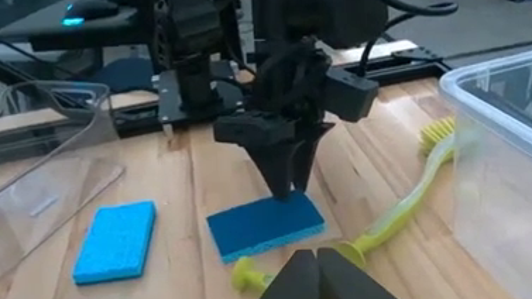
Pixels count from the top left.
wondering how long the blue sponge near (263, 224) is Probably 4.1 inches.
